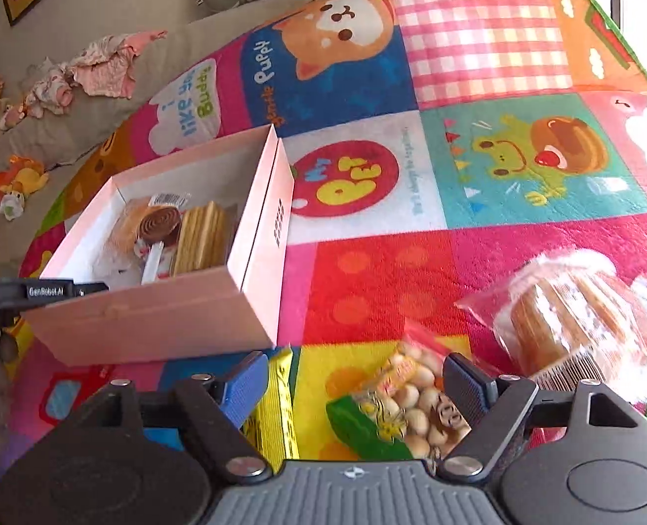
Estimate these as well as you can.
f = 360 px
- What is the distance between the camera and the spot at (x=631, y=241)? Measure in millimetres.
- I'd say 207 millimetres.
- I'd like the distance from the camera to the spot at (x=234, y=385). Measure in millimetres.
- Around 102 millimetres.
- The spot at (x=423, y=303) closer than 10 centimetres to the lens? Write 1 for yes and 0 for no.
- 0
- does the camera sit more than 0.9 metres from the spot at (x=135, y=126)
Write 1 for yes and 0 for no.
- 0
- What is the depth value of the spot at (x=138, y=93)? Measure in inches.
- About 40.5 inches.
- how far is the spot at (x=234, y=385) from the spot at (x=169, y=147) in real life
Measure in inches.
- It comes to 17.9 inches.
